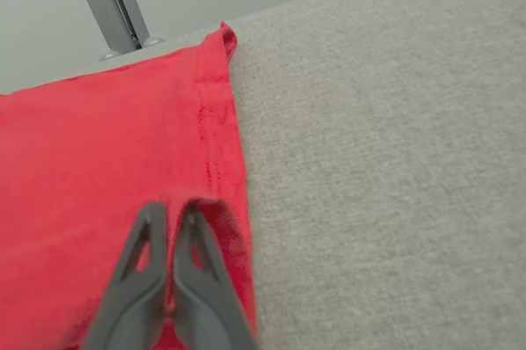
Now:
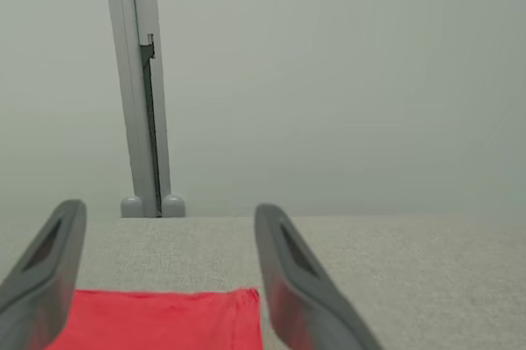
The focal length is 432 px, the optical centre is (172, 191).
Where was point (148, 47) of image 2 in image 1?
out of view
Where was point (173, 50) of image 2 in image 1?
out of view
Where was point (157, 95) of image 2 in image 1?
out of view
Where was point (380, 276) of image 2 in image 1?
[393, 30]
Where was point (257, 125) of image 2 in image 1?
out of view
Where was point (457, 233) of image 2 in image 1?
out of view
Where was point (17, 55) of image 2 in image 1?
out of view
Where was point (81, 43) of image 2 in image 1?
out of view
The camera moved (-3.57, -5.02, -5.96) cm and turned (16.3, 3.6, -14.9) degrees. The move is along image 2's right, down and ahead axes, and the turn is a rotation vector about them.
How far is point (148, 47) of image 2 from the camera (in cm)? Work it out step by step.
In image 1: out of view, so can't triangulate
Depth ≈ 62.4 cm
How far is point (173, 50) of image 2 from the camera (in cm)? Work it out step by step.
In image 1: out of view, so can't triangulate
Depth ≈ 61.3 cm
